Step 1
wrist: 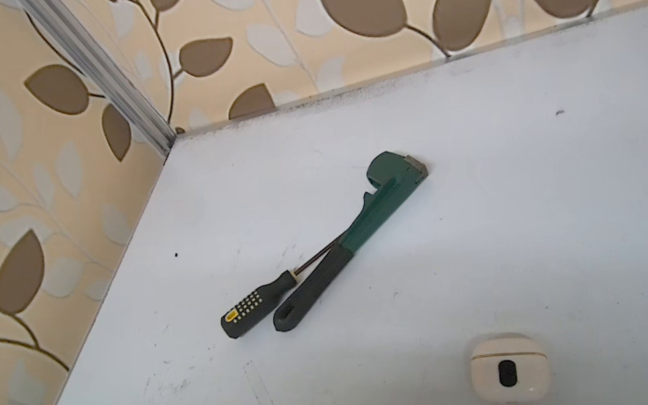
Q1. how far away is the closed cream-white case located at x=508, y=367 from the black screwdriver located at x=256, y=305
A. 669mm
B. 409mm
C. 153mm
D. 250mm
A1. D

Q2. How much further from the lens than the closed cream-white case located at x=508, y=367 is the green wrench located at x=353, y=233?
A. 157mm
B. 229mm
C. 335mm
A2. A

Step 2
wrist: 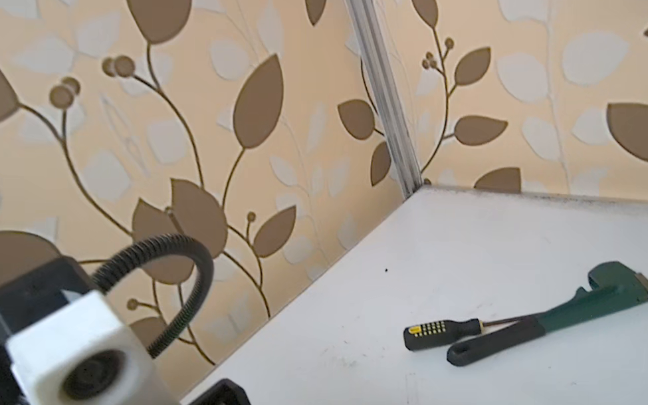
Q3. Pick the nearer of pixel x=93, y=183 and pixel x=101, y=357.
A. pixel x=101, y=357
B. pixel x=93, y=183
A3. A

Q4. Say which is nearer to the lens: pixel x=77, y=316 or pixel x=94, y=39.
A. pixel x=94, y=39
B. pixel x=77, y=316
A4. B

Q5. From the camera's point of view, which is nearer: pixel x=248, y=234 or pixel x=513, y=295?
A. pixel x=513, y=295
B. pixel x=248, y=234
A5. A

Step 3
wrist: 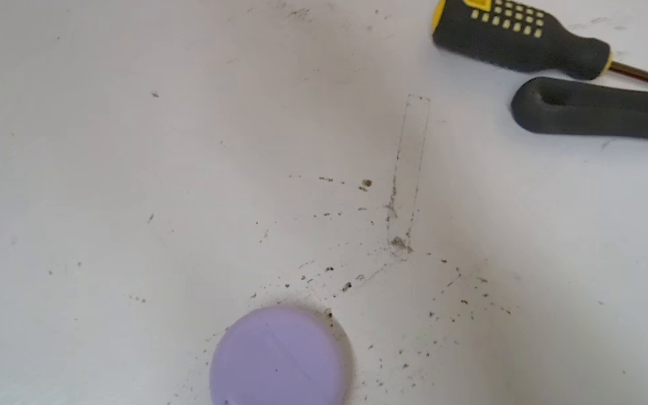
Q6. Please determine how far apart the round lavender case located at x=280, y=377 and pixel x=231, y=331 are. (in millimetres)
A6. 24mm.

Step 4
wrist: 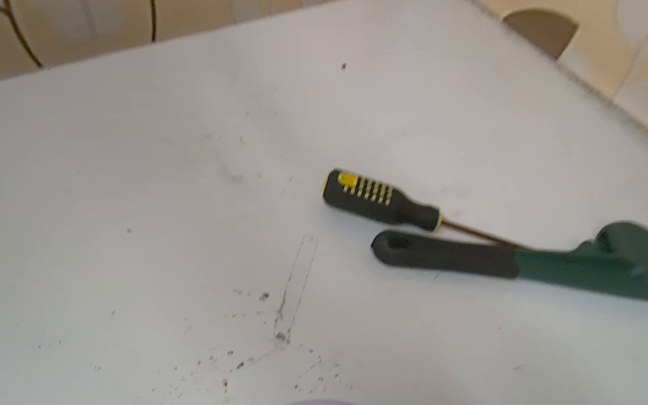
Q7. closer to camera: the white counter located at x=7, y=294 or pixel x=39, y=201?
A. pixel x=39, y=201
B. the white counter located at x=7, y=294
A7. B

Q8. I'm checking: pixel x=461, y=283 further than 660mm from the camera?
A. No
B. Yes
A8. A

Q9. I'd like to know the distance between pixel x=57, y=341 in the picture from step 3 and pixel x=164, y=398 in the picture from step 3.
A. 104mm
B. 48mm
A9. B

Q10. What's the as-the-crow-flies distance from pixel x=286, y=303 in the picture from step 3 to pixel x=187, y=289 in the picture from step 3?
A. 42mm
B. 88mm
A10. A

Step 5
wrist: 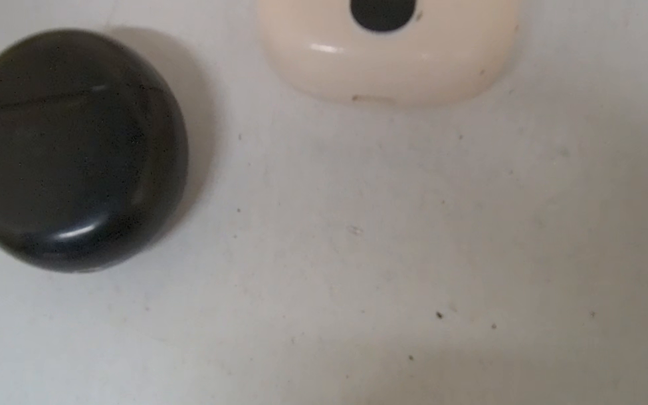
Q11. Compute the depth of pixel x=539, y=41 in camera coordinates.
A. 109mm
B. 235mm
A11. A

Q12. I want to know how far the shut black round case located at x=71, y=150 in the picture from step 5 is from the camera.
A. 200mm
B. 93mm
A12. B

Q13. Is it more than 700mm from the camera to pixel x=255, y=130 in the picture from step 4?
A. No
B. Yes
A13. A

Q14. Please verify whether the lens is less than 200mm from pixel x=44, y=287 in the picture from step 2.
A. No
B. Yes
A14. B

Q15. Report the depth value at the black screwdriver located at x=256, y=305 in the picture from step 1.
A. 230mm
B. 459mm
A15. B

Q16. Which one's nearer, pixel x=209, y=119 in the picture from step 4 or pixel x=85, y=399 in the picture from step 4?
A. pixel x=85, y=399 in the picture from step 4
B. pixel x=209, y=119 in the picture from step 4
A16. A

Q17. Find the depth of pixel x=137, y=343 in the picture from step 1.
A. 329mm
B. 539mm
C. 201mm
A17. B

